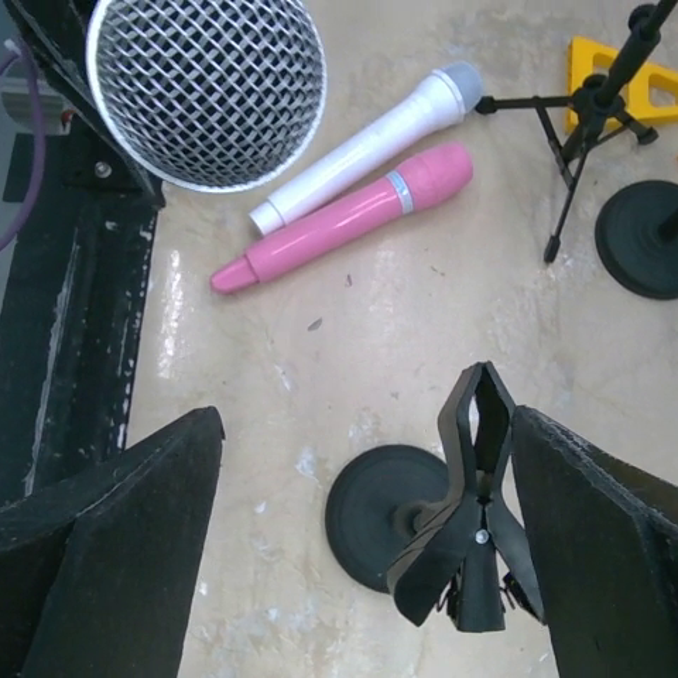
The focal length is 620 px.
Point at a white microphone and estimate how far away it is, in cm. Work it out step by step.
Pixel: (448, 92)
Edge pixels: (265, 233), (477, 73)
Apparent size = √((477 - 265)² + (233 - 73)²) = 266 px
Actual size ≈ 22.8 cm
Depth = focal length × actual size / apparent size = 620 × 22.8 / 266 = 53.1 cm
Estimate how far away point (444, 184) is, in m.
0.503
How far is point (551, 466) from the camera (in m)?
0.116
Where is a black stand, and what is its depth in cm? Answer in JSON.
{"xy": [598, 102], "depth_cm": 45.8}
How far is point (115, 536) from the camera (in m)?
0.089
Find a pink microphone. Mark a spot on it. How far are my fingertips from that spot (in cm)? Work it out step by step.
Where the fingertips would meet: at (362, 456), depth ≈ 14.8 cm
Pink microphone: at (431, 175), depth ≈ 49.9 cm
Ahead = object depth - fingertip depth = 49.9 - 14.8 = 35.1 cm
Right of the fingertips ≈ 5.2 cm
Down from the fingertips ≈ -16.6 cm
Distance = √(ahead² + right² + down²) = √(35.1² + 5.2² + (-16.6)²) = 39.2 cm
